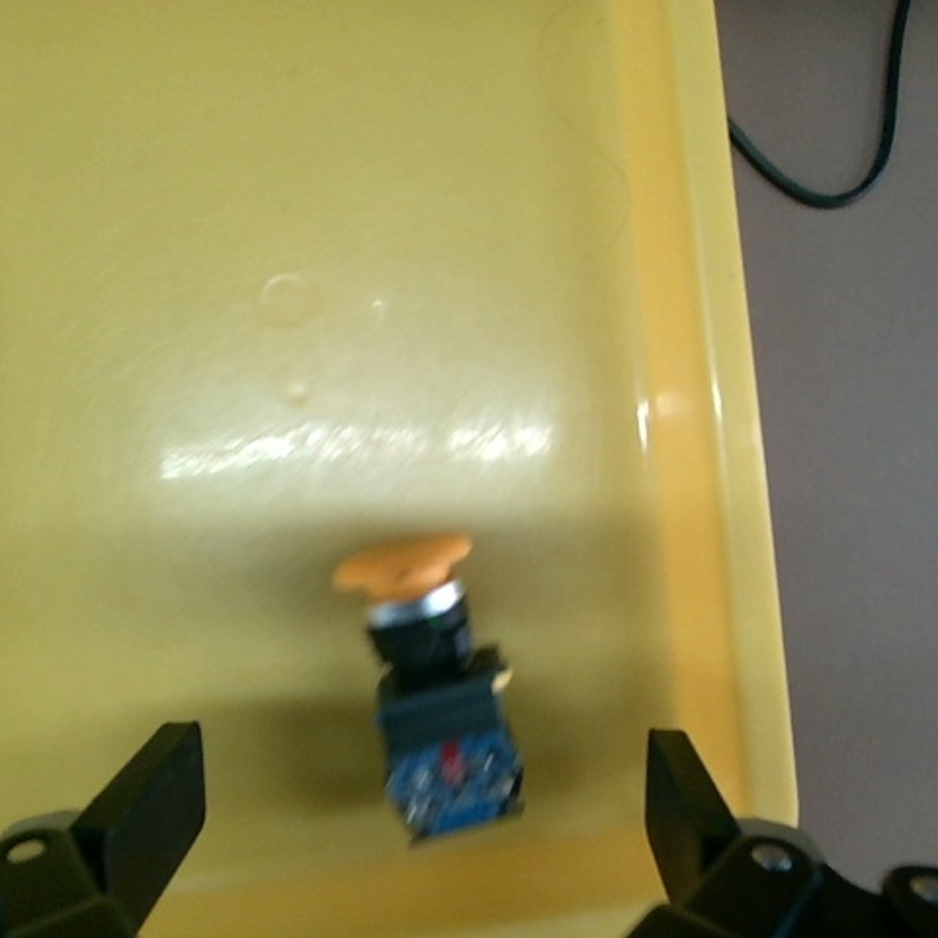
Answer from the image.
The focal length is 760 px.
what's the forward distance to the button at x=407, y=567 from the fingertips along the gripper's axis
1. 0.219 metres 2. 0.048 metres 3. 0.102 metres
2. 0.048 metres
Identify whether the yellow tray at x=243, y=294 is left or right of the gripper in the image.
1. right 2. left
2. left
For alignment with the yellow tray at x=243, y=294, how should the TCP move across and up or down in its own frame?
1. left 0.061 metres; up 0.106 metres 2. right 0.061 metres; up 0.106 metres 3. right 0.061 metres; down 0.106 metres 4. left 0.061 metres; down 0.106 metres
1. left 0.061 metres; up 0.106 metres
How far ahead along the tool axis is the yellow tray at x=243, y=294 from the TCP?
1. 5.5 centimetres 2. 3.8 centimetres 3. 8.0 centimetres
3. 8.0 centimetres
